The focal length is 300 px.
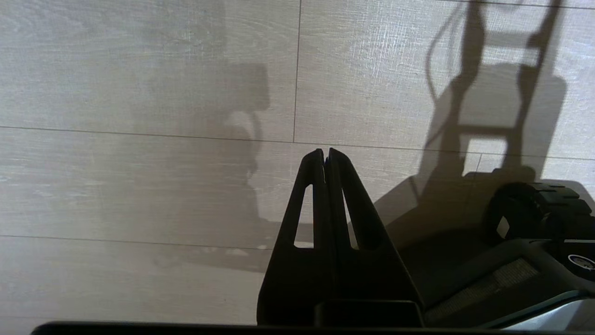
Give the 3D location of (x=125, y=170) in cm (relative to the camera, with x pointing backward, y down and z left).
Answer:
(-46.6, 0.0, 26.9)

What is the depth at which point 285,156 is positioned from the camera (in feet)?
1.484

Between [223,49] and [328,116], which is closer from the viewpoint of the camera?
[223,49]

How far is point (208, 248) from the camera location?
524 millimetres

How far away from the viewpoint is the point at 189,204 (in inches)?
19.21

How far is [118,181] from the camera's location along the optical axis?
474mm

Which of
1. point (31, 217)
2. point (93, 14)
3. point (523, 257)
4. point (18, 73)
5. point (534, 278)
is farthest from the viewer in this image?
point (31, 217)

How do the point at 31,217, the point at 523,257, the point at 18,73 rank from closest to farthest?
1. the point at 523,257
2. the point at 18,73
3. the point at 31,217

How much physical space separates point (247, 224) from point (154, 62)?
0.275 m

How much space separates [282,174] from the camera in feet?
1.521

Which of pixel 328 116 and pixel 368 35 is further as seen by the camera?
pixel 328 116

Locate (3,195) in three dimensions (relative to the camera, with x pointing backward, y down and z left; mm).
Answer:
(-490, 43, 482)

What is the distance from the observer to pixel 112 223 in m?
0.507

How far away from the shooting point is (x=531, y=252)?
0.290 meters

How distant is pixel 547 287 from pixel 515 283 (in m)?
0.024

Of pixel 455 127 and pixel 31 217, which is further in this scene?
pixel 31 217

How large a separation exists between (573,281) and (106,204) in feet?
1.949

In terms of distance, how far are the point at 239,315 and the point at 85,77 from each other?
481 mm

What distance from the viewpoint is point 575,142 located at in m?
0.437

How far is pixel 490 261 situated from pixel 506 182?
0.211 meters

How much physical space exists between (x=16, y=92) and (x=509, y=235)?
0.717 m

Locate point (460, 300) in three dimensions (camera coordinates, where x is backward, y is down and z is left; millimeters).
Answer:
(-302, 131, -162)

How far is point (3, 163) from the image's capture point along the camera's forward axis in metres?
0.467
